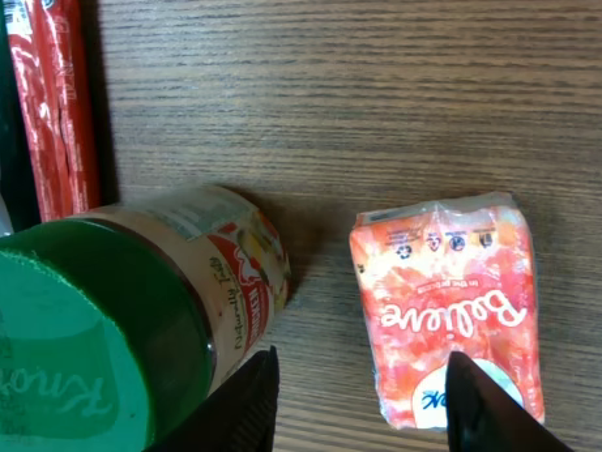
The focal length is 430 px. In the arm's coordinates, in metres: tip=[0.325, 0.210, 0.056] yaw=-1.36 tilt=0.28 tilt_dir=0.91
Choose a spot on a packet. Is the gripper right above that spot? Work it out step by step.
Packet: pixel (442, 251)
Going straight down, the gripper lands at: (383, 302)
Offset right in the picture ≈ 0.017 m
Offset up in the picture ≈ 0.017 m
Picture right, in the arm's axes = (cos(yaw), sin(yaw)) = (cos(-1.36), sin(-1.36)) = (0.209, -0.978)
Picture up, in the arm's axes = (-sin(yaw), cos(yaw)) = (0.978, 0.209)
Move = offset right × picture right + offset up × picture up = 0.017 × (0.209, -0.978) + 0.017 × (0.978, 0.209) = (0.020, -0.013) m
Goal = tip + move = (0.325, 0.210) + (0.020, -0.013) = (0.345, 0.197) m
Distance to move = √(0.020² + (-0.013)²) = 0.024 m
Lined up (within 0.02 m)? 0.024 ≥ 0.02, so no
